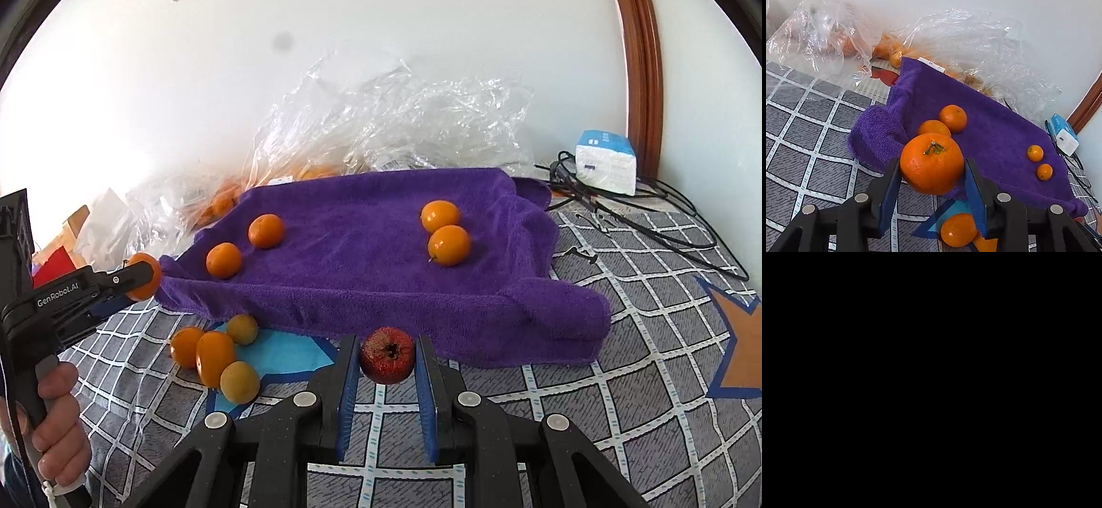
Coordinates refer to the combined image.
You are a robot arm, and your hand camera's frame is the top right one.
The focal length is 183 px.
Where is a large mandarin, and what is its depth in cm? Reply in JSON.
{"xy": [932, 163], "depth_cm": 10.0}
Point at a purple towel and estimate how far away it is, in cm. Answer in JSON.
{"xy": [983, 124], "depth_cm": 32.2}
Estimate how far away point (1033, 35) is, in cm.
41.1
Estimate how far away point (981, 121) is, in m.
0.326
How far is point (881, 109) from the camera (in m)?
0.166
